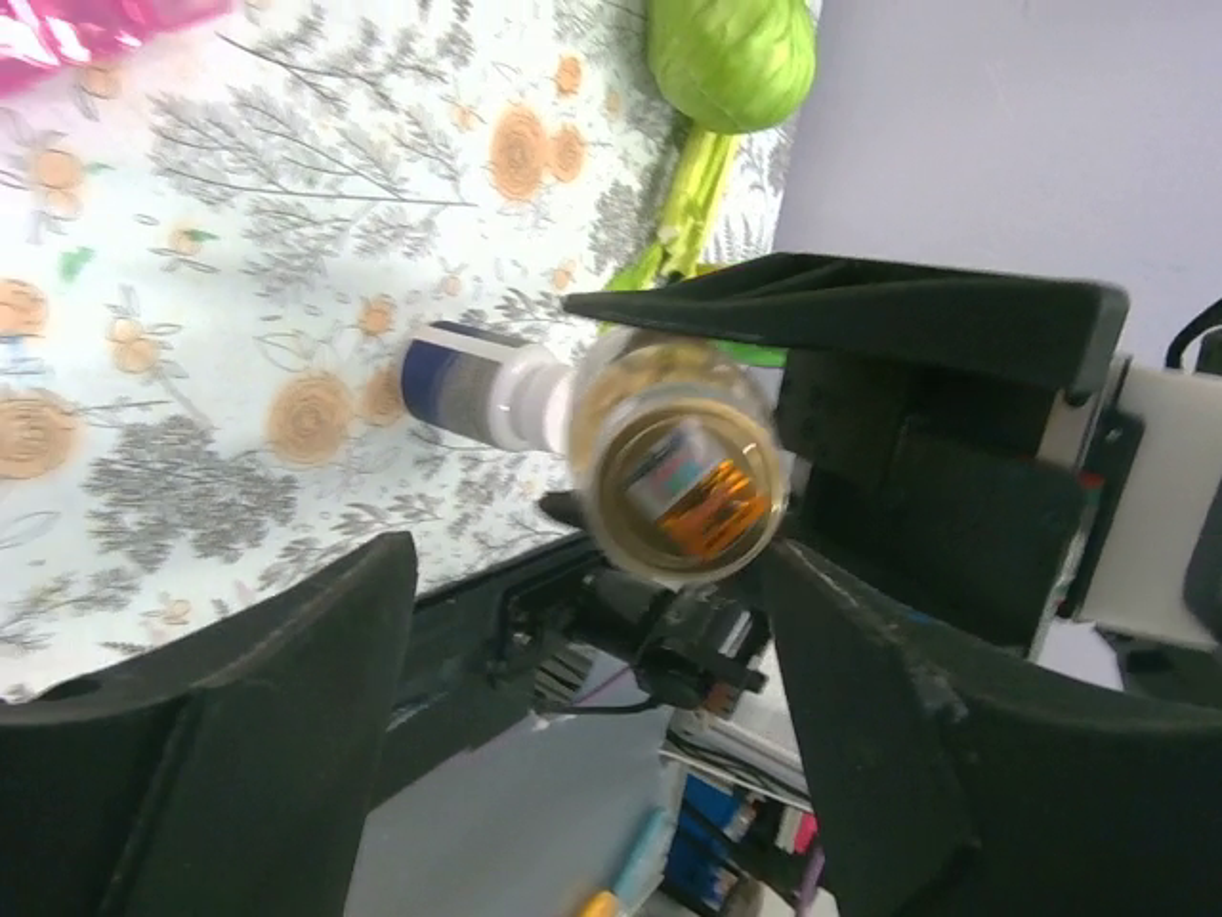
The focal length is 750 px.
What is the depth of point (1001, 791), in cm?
6.5
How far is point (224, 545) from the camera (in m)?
0.301
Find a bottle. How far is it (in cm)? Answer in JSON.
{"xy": [499, 390], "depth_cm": 31.7}
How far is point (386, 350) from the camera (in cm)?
34.4
